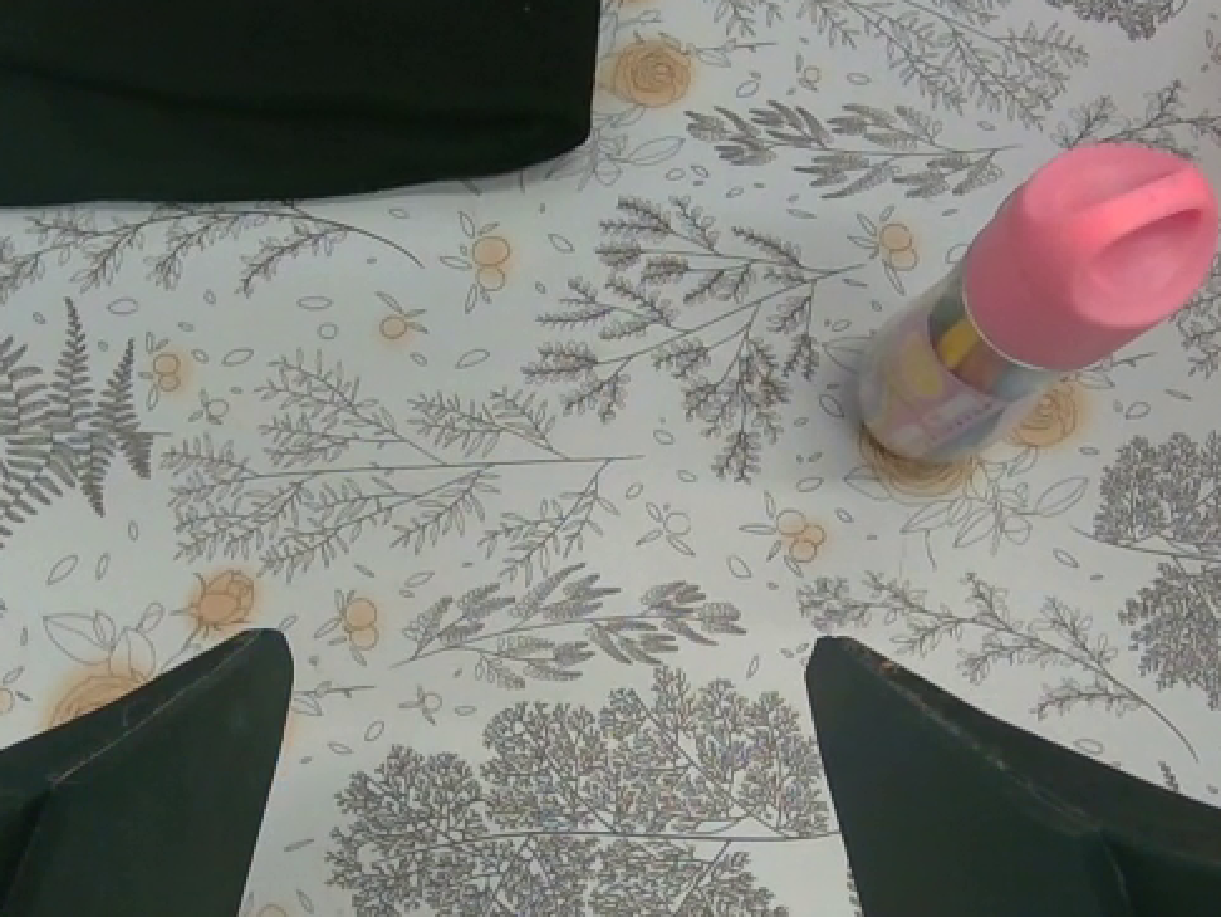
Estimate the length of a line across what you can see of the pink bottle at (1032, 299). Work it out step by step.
True size ~ 3.9 cm
Endpoints: (982, 228), (1081, 368)
Apparent size = sqrt((1081 - 982)**2 + (368 - 228)**2) = 171 px
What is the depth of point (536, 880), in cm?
30.3
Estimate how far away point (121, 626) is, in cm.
32.0
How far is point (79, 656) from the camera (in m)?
0.318
